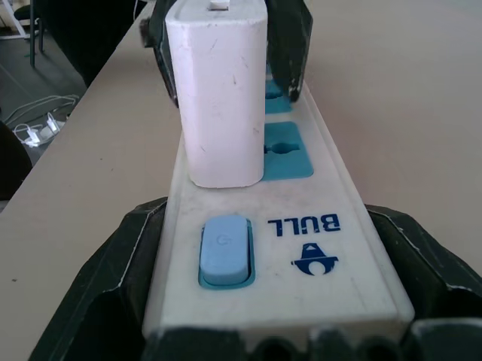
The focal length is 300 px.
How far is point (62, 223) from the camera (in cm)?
12.4
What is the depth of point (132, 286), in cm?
6.2
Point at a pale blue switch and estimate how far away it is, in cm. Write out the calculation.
Pixel: (224, 246)
Endpoints: (224, 216), (224, 285)
Size in pixels = 285 - 216 = 69 px
Real size: about 1.7 cm
Depth = focal length * real size / size in pixels = 300 * 1.7 / 69 = 7.4 cm
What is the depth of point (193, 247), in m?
0.07
